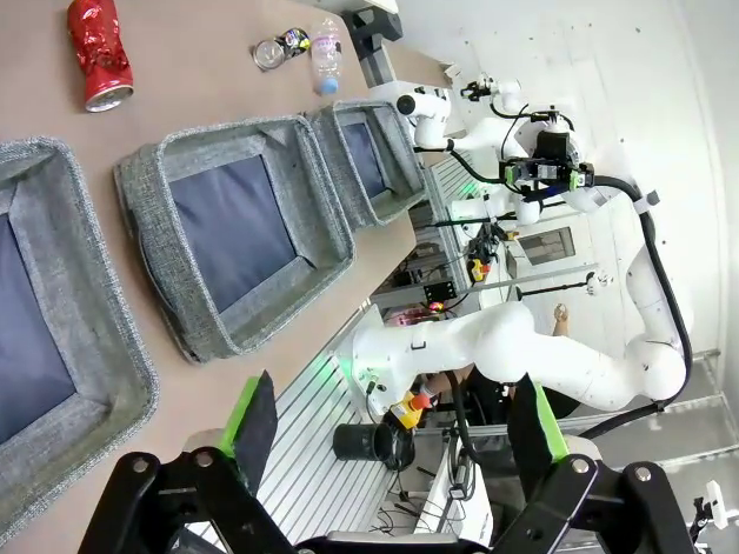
The additional distance from the camera to the spot at pixel (132, 112), beyond the red can near (100, 49), is 0.082 m.
The additional distance from the camera to the spot at pixel (599, 294), beyond the spot at pixel (299, 384), is 2.295 m.
The additional distance from the camera to the spot at pixel (684, 168), beyond the spot at pixel (206, 57), is 2.022 m.
The distance from the camera to the spot at pixel (537, 292) is 3.074 m.
The range from the camera to the spot at pixel (415, 180) is 0.911 m.
